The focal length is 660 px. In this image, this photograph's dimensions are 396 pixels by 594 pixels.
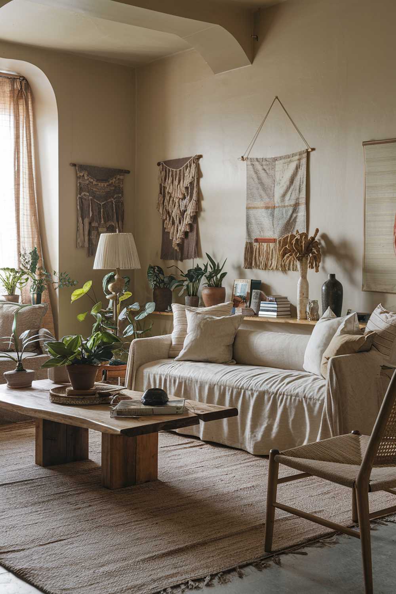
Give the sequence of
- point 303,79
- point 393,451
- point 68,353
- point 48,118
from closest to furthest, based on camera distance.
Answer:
point 393,451
point 68,353
point 303,79
point 48,118

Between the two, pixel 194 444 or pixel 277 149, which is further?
pixel 277 149

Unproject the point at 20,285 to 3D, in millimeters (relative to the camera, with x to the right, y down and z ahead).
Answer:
(-1644, -105, 6082)

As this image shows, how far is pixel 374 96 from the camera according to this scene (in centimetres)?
453

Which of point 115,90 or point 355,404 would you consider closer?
point 355,404

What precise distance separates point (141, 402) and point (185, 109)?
11.8 feet

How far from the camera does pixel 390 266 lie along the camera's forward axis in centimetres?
446

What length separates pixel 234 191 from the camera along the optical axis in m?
5.63

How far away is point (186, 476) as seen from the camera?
3592mm

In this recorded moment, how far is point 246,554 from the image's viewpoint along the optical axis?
259cm

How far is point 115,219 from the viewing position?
6555mm

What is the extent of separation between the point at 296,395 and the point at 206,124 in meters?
2.96

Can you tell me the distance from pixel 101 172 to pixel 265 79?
194cm

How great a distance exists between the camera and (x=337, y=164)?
4801mm

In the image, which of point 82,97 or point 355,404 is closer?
point 355,404

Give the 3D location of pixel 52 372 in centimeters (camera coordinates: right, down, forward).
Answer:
(-89, 46, 400)

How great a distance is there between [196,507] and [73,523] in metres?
0.58

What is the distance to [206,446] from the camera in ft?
14.0

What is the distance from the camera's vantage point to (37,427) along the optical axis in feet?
12.3

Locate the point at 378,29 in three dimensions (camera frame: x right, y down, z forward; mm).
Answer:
(1233, -1827, 4473)

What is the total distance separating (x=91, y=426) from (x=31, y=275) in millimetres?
3289

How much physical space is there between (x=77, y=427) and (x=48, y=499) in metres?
0.66

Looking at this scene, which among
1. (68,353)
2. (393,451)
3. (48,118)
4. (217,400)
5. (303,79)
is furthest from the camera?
(48,118)
